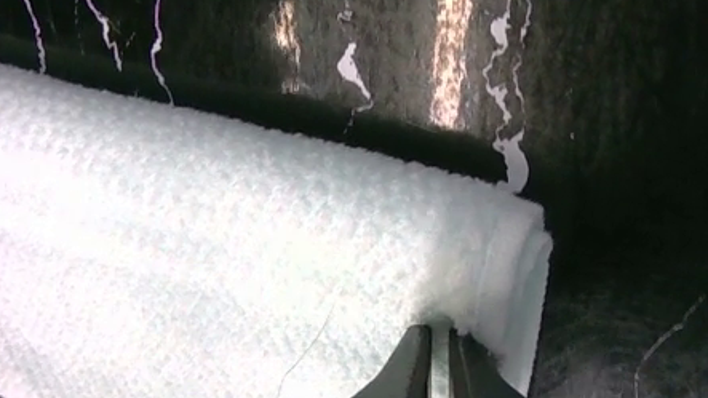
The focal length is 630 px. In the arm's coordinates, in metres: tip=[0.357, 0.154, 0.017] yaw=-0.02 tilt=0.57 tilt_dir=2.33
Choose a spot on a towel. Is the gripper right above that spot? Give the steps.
Towel: at (157, 274)
Where the gripper would land: (438, 342)
Gap right in the picture ≈ -0.083 m
Gap up in the picture ≈ 0.003 m
Picture right, in the arm's axes = (cos(yaw), sin(yaw)) = (cos(-0.02), sin(-0.02)) = (1.000, -0.020)
Picture up, in the arm's axes = (-sin(yaw), cos(yaw)) = (0.020, 1.000)
Move = gap right × picture right + gap up × picture up = -0.083 × (1.000, -0.020) + 0.003 × (0.020, 1.000) = (-0.083, 0.005) m
New position = tip + move = (0.357, 0.154) + (-0.083, 0.005) = (0.274, 0.159) m
Distance to move = √((-0.083)² + 0.005²) = 0.083 m
Lined up (within 0.02 m)? 0.083 ≥ 0.02, so no
